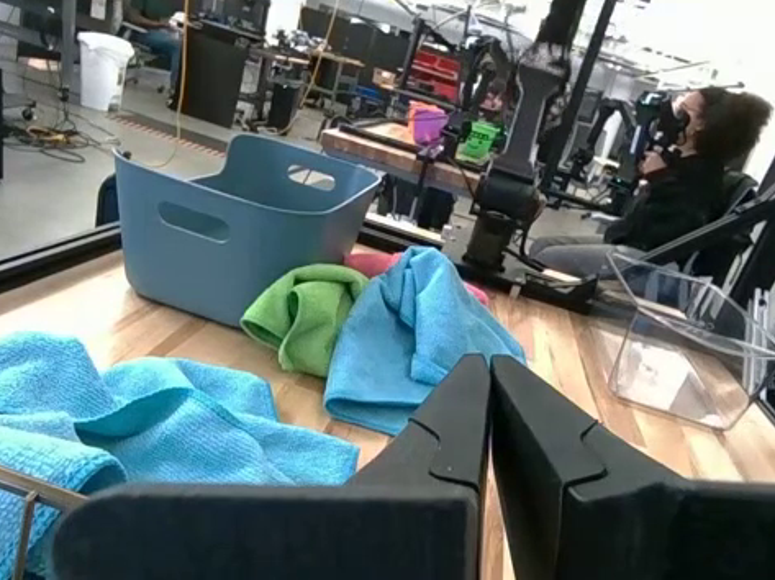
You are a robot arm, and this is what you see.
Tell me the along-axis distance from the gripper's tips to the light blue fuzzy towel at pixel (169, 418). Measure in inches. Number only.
5.1
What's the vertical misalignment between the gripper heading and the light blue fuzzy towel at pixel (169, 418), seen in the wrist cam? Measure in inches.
down by 3.7
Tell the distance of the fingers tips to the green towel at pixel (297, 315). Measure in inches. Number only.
13.3
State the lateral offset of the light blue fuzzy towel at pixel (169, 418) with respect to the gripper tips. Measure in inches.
left by 5.8
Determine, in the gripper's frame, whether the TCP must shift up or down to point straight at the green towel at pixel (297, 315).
down
